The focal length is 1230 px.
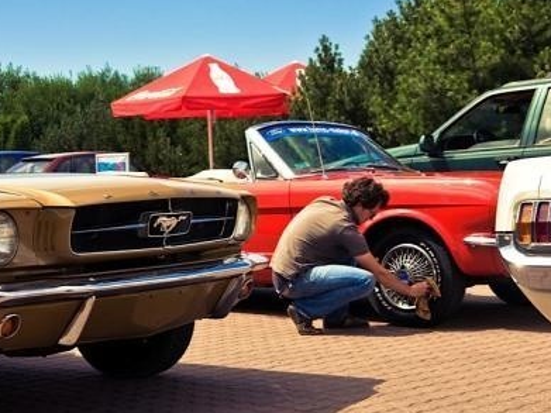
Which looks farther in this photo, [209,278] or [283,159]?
[283,159]

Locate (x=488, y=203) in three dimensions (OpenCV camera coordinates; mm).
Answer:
(1530, -21, 8976)

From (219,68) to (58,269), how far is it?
12.4 meters

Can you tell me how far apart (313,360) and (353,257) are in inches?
51.6

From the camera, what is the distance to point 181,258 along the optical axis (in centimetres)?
621

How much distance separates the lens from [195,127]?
3134 cm

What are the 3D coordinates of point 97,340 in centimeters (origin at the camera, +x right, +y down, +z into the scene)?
(-82, 62, 569)

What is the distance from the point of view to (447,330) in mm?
9166

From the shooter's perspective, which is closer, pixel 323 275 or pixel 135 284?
pixel 135 284

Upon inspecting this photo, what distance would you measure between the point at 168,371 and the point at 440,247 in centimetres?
266

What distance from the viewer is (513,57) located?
832 inches

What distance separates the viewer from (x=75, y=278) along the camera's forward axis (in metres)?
5.48

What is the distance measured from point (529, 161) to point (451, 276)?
11.9 feet

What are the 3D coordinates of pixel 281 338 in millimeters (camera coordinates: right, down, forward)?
(40, 963, 8989)

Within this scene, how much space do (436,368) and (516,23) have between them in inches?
570

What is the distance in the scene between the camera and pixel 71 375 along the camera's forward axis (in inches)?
291

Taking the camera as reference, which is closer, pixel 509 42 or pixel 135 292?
pixel 135 292

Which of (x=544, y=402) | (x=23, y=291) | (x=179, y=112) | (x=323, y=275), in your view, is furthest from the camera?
(x=179, y=112)

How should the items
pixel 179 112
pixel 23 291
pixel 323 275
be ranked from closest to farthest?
pixel 23 291 → pixel 323 275 → pixel 179 112

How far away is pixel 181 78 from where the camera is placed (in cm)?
1775

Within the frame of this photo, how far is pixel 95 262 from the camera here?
5613 mm

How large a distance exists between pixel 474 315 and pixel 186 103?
8.07 metres

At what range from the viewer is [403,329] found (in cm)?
927
